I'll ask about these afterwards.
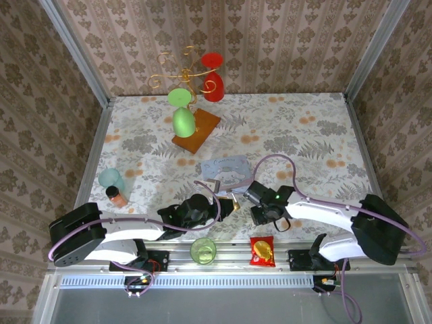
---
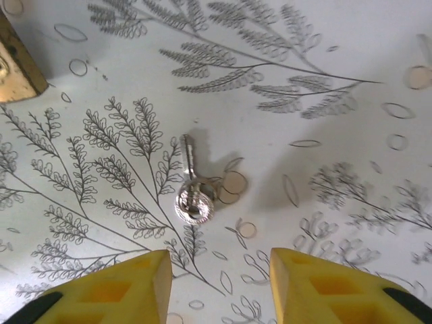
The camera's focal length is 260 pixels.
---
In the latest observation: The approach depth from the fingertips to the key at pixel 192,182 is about 1.8 centimetres.
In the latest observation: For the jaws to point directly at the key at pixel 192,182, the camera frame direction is up.
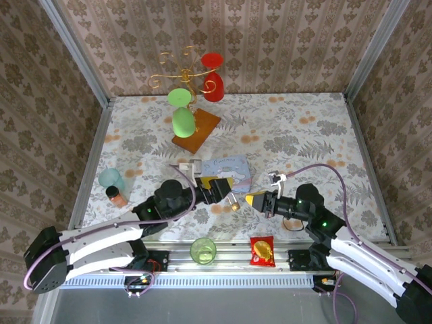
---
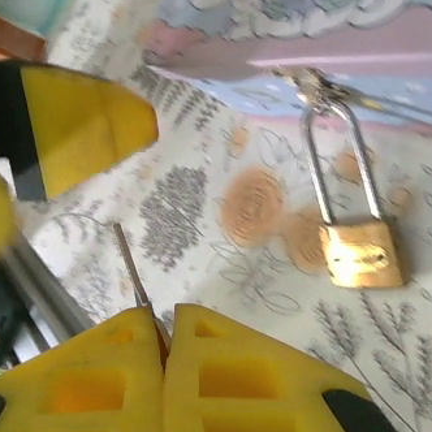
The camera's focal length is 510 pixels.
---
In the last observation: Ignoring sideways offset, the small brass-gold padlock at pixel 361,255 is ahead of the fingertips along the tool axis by 8.2 centimetres.
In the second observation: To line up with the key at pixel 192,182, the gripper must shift left.
